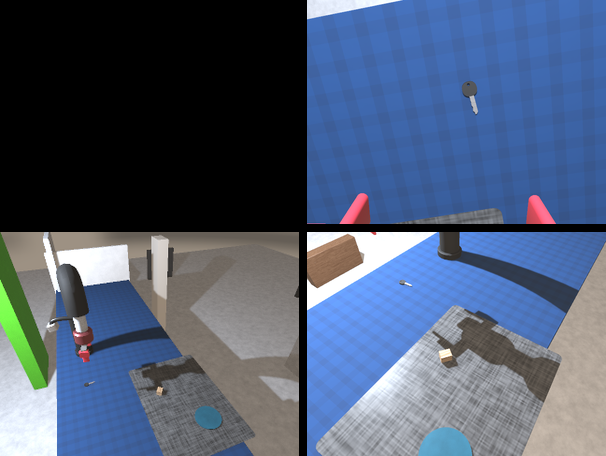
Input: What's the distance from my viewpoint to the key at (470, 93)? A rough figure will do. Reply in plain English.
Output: Maybe 307 mm.
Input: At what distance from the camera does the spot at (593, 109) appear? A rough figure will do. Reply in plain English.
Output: Around 318 mm.
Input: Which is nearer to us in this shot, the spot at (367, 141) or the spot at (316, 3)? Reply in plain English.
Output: That would be the spot at (367, 141).
